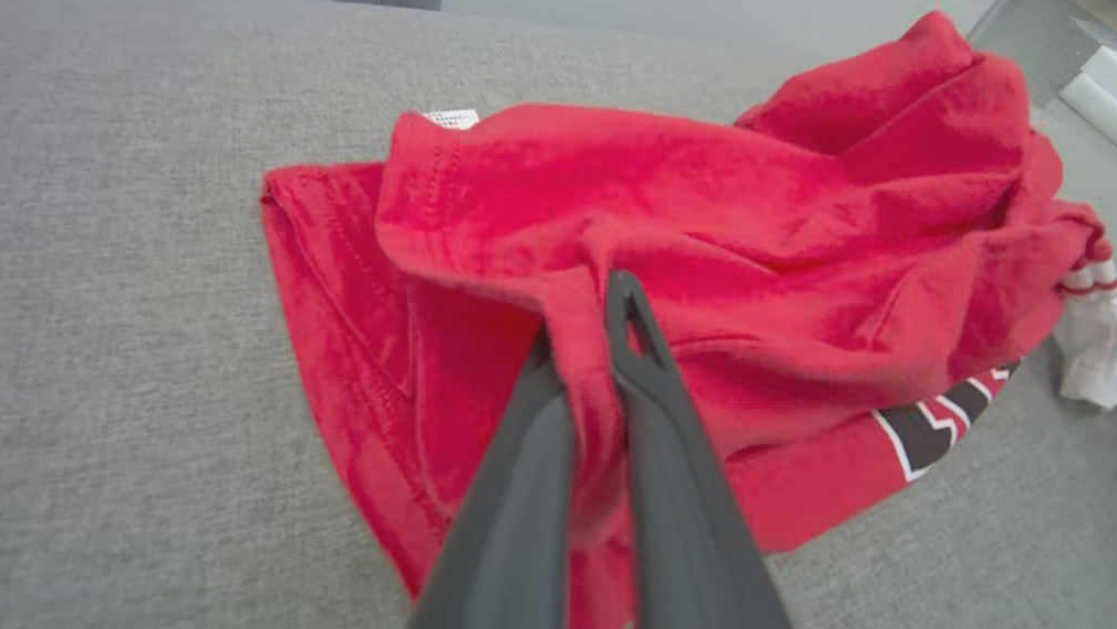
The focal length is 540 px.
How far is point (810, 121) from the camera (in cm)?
23.7
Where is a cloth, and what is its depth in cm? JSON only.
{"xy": [850, 241], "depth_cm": 19.5}
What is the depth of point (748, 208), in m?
0.202
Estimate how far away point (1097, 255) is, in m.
0.192
